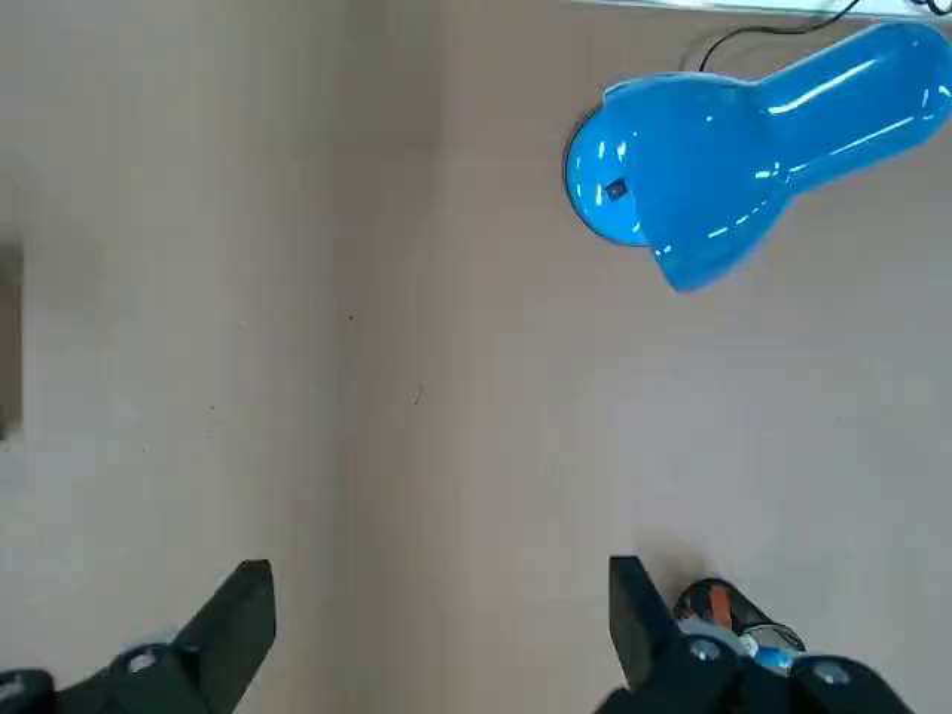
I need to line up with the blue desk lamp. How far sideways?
right: 99 millimeters
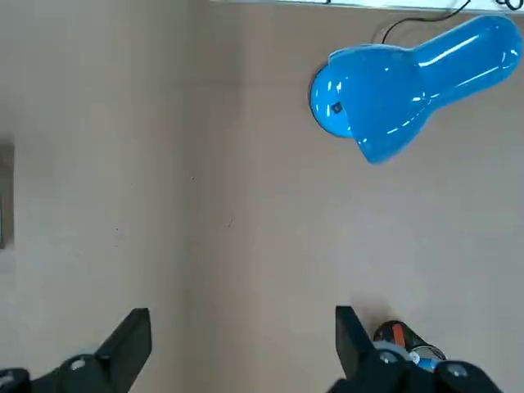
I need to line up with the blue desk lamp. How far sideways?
right: 97 millimeters
